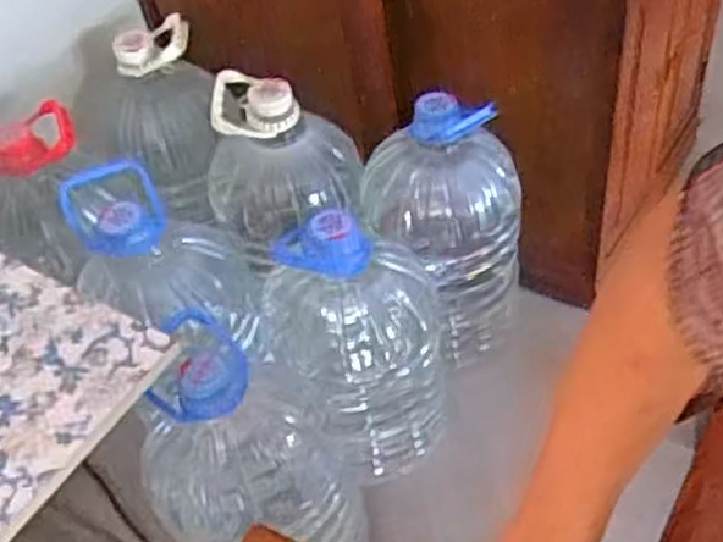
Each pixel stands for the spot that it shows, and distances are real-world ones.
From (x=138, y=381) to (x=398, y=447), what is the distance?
1.592 ft

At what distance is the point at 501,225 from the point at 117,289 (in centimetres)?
51.0

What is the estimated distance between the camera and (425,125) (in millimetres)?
1154

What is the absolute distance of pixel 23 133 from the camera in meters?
1.212

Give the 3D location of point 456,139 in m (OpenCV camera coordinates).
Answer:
(0.123, -0.169, 1.158)

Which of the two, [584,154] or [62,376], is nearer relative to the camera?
[62,376]

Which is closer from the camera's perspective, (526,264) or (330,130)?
(330,130)

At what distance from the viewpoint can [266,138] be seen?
1.228m

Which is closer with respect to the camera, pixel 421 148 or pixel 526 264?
pixel 421 148

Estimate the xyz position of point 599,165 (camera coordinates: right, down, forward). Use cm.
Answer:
(37.5, -16.7, 139.5)

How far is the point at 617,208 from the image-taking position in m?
1.440

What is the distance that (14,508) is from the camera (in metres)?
0.787

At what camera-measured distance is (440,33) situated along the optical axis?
116.3 cm

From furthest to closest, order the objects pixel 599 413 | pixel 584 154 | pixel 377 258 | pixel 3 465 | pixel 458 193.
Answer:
1. pixel 584 154
2. pixel 458 193
3. pixel 377 258
4. pixel 3 465
5. pixel 599 413

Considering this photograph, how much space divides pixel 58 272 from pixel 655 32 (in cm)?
87.9

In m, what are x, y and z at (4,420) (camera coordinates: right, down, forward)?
(-0.315, 0.134, 0.842)

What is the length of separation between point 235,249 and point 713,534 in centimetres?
66.2

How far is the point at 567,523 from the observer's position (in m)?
0.442

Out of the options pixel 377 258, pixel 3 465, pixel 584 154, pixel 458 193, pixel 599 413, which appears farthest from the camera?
pixel 584 154

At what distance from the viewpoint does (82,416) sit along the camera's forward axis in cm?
83.1

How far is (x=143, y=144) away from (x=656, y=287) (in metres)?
1.107

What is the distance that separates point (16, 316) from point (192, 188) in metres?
0.499

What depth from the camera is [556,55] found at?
1.220m
